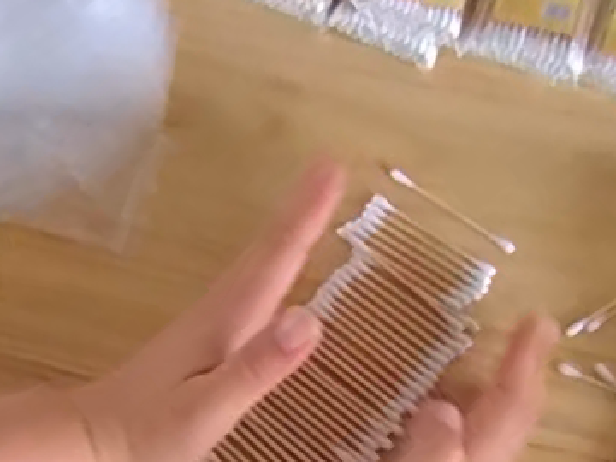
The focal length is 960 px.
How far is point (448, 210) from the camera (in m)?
0.479
